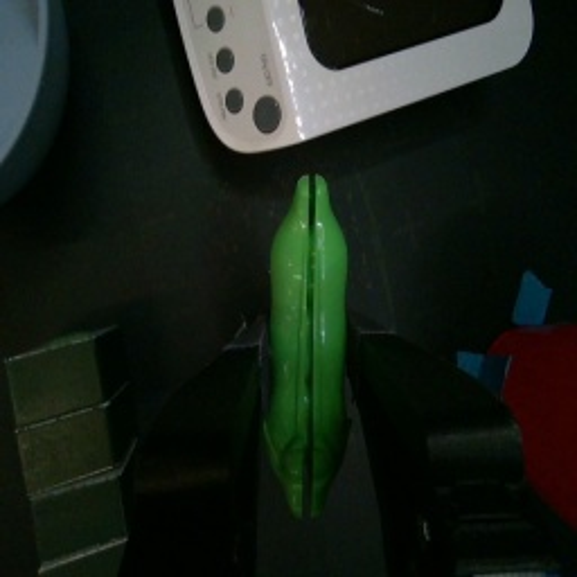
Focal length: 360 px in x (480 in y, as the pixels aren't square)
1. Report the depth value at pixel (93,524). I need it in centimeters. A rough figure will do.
~14cm
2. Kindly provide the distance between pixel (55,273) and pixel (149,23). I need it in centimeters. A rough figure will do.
~11cm
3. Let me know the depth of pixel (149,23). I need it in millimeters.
~179mm
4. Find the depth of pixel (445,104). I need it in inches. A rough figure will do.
~8in
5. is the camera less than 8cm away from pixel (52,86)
No
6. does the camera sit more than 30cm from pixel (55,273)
No
